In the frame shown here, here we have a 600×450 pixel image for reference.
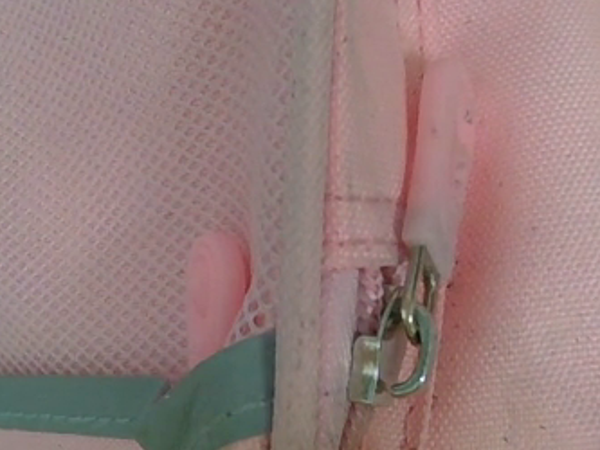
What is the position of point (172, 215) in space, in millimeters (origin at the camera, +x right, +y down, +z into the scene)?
(-18, -1, 97)

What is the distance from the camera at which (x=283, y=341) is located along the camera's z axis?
0.244ft

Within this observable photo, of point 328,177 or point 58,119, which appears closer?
point 328,177

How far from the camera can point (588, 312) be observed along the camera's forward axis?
96 mm

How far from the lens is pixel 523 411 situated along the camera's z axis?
96 mm

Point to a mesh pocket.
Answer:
(4, 159)

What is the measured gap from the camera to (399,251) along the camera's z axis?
85 millimetres

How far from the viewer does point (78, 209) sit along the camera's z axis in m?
0.106

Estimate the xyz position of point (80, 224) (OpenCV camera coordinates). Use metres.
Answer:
(-0.033, 0.000, 0.105)

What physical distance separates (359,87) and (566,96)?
0.035 meters

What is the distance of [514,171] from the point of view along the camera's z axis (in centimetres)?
9.9

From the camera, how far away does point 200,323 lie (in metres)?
0.090

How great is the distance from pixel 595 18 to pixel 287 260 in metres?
0.060

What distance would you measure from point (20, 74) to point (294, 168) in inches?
2.43

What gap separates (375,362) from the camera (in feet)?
0.258
